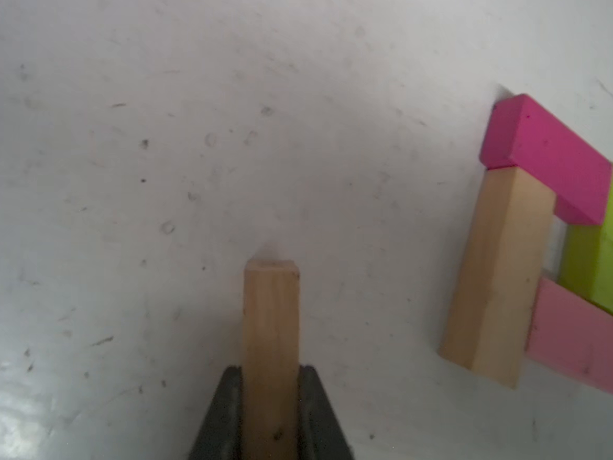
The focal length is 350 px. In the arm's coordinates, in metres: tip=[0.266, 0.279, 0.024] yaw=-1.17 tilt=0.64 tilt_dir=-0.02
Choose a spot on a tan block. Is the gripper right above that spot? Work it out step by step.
Tan block: pixel (270, 309)
Spot straight below the gripper: (271, 385)
Error right in the image ≈ -0.003 m
Error up in the image ≈ 0.020 m
Image right, in the arm's axes = (cos(yaw), sin(yaw)) = (cos(-1.17), sin(-1.17)) = (0.390, -0.921)
Image up, in the arm's axes = (-sin(yaw), cos(yaw)) = (0.921, 0.390)
Move = error right * image right + error up * image up = -0.003 * (0.390, -0.921) + 0.020 * (0.921, 0.390) = (0.017, 0.011) m
New position = tip + move = (0.266, 0.279) + (0.017, 0.011) = (0.283, 0.290) m
Distance to move = sqrt(0.017^2 + 0.011^2) = 0.02025 m
Lined up (within 0.02 m)? 0.02025 >= 0.02, so no
